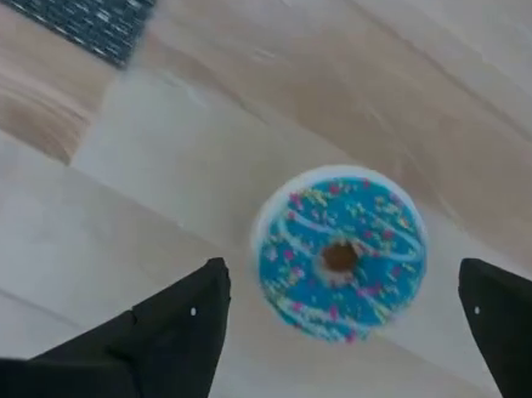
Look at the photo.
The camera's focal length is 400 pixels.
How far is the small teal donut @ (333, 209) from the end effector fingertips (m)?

0.022 m

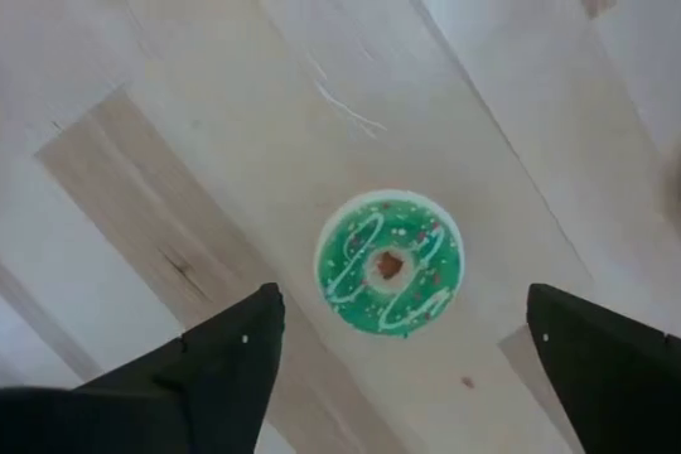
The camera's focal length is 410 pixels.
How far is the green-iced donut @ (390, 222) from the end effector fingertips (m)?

0.024 m

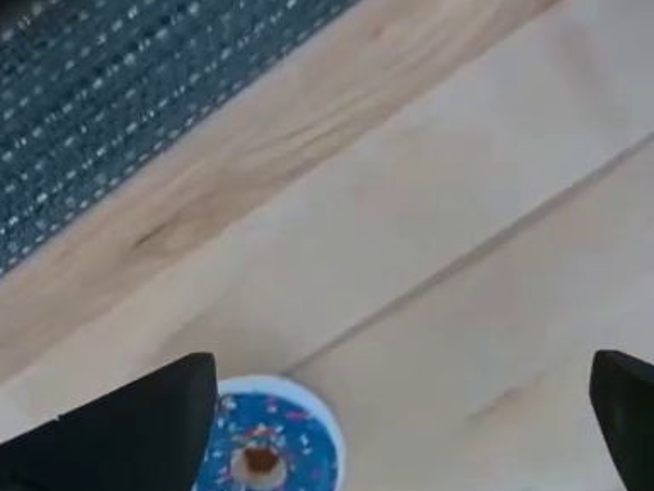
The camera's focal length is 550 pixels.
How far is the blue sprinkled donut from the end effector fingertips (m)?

0.068 m

